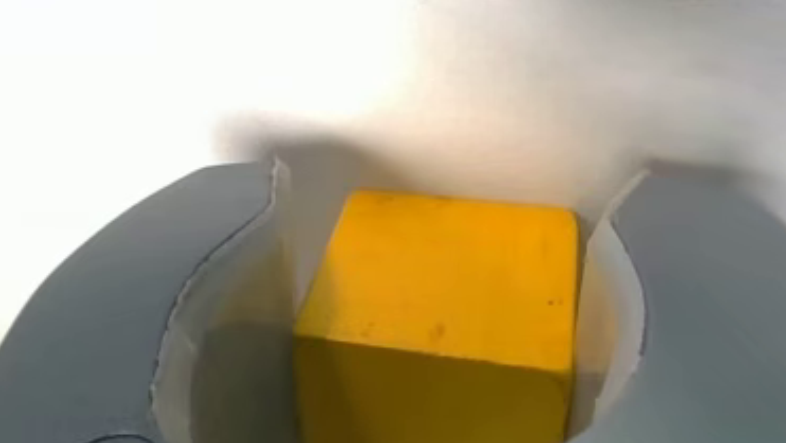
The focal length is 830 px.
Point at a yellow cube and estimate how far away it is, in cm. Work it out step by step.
Pixel: (435, 325)
Edge pixels: (294, 342), (572, 354)
Size in pixels = √((572 - 294)² + (354 - 342)²) = 278 px
Actual size ≈ 3.8 cm
Distance = focal length × actual size / size in pixels = 830 × 3.8 / 278 = 11.3 cm
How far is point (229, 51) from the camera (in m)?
0.14
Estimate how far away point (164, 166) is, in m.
0.16
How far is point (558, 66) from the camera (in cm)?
12.7
